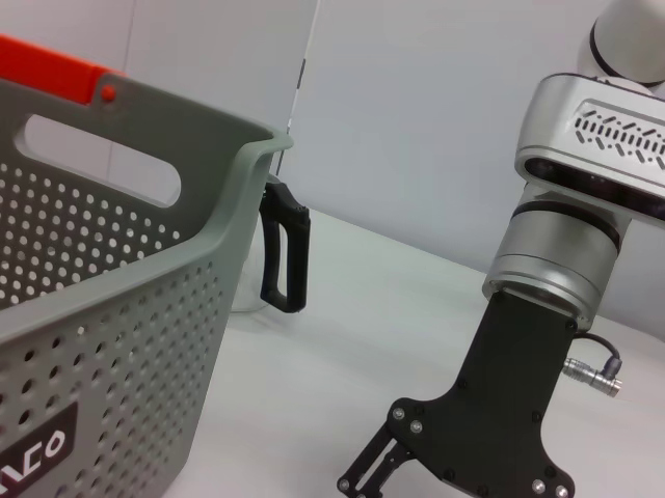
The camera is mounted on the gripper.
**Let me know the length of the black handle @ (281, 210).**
0.109 m

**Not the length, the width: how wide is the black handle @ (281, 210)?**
0.038 m

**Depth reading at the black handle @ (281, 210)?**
0.512 m

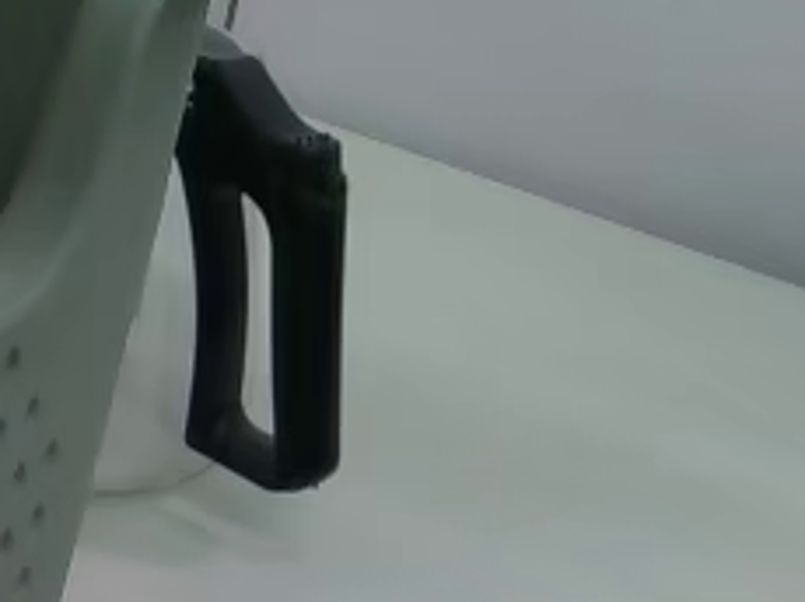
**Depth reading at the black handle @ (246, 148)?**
0.514 m

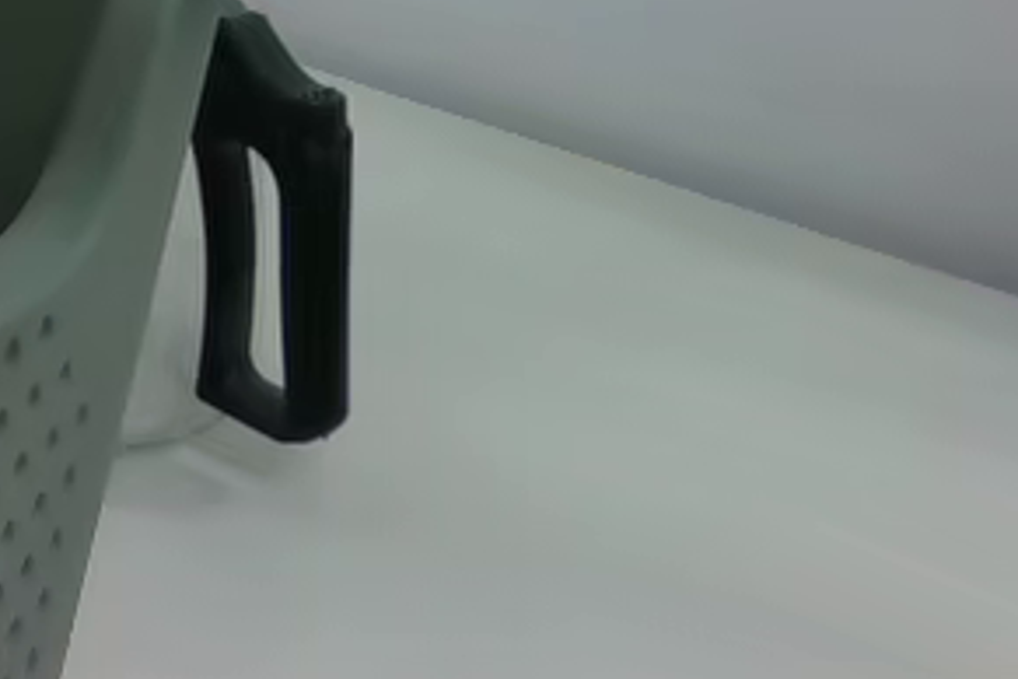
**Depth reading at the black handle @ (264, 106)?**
0.519 m

